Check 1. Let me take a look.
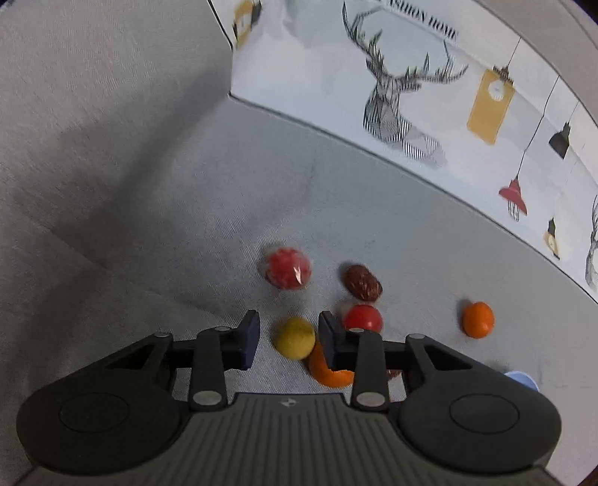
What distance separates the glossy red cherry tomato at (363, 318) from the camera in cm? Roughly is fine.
It's roughly 18 cm from the lens.

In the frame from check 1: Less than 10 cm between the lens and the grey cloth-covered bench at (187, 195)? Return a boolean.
false

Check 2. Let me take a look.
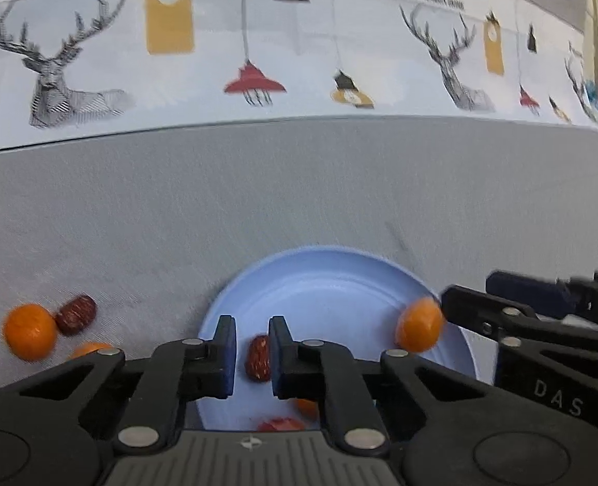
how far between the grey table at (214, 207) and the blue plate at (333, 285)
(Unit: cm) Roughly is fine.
12 cm or so.

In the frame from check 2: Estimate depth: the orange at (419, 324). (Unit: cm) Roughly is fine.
Depth: 26 cm.

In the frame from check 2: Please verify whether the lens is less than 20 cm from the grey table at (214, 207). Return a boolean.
false

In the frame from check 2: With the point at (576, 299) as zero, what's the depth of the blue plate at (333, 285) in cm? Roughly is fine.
Around 14 cm deeper.

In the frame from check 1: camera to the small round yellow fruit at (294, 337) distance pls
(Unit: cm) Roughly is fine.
Estimated at 17 cm.

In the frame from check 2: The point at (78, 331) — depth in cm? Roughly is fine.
The camera is 22 cm from the point at (78, 331).

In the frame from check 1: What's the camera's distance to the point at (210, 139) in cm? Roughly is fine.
Roughly 23 cm.

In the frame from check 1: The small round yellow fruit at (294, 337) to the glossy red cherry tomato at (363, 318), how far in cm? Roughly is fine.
Straight line: 5 cm.

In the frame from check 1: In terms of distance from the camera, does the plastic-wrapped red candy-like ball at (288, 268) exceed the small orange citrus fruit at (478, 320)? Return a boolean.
false

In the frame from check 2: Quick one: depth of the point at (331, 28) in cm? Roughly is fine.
Maybe 50 cm.

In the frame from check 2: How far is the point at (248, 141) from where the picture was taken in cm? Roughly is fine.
The camera is 40 cm from the point at (248, 141).

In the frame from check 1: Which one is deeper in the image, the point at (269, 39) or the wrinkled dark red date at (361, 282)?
The point at (269, 39).

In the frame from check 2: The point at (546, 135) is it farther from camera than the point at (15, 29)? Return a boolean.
true

